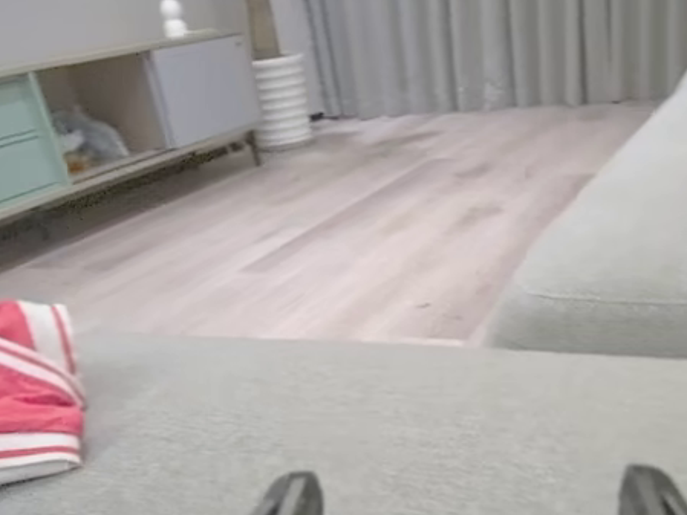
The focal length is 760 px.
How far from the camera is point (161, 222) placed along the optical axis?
2.611m

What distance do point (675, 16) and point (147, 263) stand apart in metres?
2.486

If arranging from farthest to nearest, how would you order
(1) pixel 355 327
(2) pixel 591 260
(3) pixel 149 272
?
1. (3) pixel 149 272
2. (1) pixel 355 327
3. (2) pixel 591 260

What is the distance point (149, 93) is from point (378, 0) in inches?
61.53

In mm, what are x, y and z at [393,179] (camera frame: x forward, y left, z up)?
(2693, -178, 257)

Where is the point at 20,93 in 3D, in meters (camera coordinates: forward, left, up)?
(2.376, 0.876, 0.430)

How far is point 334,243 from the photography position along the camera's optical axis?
2076 mm

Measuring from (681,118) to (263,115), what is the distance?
8.416ft

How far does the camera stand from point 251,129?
321.5 centimetres

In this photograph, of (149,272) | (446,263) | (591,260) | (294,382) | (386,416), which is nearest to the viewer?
(386,416)

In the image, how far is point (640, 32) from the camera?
11.208 feet

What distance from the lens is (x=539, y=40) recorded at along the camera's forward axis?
364.0 centimetres

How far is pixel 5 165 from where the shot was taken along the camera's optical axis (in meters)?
2.324

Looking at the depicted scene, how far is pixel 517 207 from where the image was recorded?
2.118 metres

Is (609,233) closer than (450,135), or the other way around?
(609,233)

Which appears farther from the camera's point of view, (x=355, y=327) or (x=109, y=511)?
(x=355, y=327)

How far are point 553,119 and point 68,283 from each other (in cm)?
209.7

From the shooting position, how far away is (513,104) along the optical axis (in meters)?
3.783

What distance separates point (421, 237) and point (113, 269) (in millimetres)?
828

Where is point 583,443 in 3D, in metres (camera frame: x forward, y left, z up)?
(0.291, -0.097, -0.074)

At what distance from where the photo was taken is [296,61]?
11.463ft

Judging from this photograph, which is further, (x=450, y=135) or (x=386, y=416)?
(x=450, y=135)

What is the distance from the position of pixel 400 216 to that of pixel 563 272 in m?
1.602
